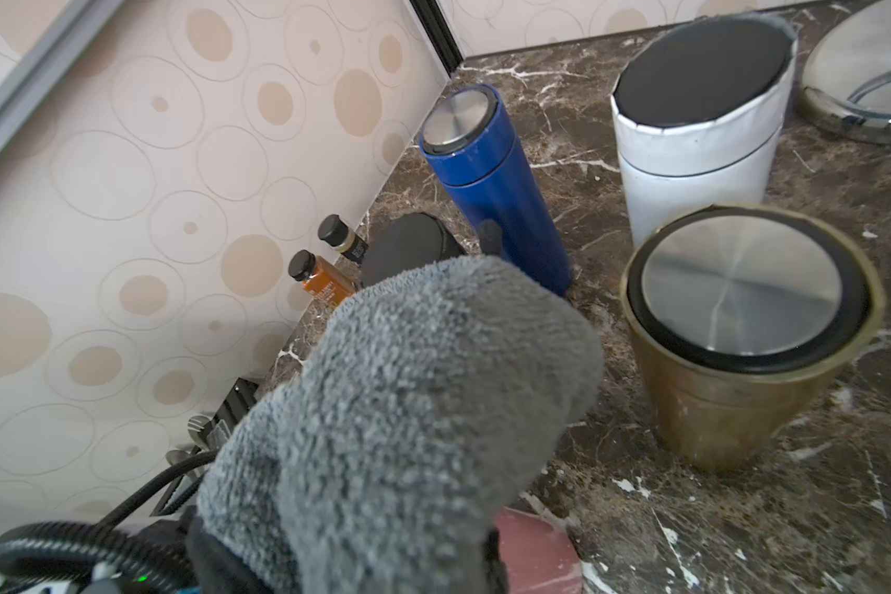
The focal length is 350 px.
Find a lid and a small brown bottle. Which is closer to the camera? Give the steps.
Lid: at (461, 115), depth ≈ 23.9 cm
Small brown bottle: at (335, 233), depth ≈ 49.5 cm
Compare the depths: 23.9 < 49.5
Answer: lid
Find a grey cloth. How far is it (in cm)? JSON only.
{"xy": [363, 475], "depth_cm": 5.6}
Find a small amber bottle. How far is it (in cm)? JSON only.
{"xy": [322, 278], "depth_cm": 50.8}
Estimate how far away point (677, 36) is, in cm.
16.6
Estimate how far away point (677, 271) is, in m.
0.127
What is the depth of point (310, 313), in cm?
60.9
